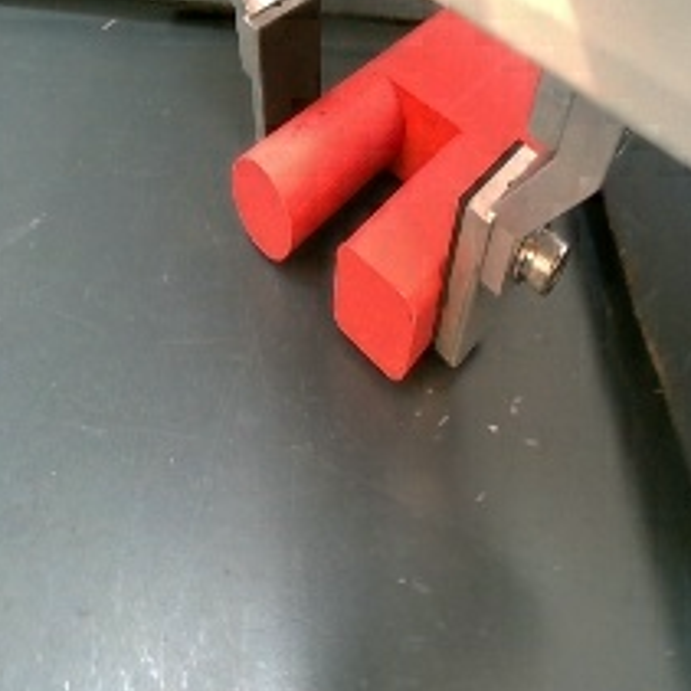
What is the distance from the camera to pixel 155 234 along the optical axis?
0.499 feet

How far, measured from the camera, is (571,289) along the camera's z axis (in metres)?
0.155

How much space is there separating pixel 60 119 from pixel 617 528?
0.631 feet

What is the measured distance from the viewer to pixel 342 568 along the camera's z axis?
0.113 m

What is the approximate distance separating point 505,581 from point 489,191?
6.4 centimetres

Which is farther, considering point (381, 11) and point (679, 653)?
point (381, 11)

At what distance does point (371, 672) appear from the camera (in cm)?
10.4

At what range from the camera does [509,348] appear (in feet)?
0.470

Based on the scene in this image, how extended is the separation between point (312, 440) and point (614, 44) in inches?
3.47

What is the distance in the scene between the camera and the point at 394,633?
0.108 meters

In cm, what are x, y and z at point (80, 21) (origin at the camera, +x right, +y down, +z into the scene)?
(-10.6, -9.7, 20.0)

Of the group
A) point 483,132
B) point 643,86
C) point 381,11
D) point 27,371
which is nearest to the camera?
point 643,86

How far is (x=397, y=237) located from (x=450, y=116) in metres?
0.045

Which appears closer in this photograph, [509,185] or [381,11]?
[509,185]

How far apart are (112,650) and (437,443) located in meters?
0.079

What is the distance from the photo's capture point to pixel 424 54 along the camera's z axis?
6.69 inches

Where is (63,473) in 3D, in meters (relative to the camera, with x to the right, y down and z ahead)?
(-0.065, 0.022, 0.117)

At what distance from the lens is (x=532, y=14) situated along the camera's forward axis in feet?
0.221

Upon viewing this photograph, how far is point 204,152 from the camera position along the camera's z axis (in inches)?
6.70

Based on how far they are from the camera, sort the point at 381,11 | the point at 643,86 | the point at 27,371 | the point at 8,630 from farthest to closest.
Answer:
the point at 381,11, the point at 27,371, the point at 8,630, the point at 643,86

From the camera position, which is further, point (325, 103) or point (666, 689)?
point (325, 103)

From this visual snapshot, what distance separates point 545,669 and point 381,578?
0.036 metres

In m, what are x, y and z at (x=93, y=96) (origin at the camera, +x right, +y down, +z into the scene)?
(-0.090, -0.067, 0.179)
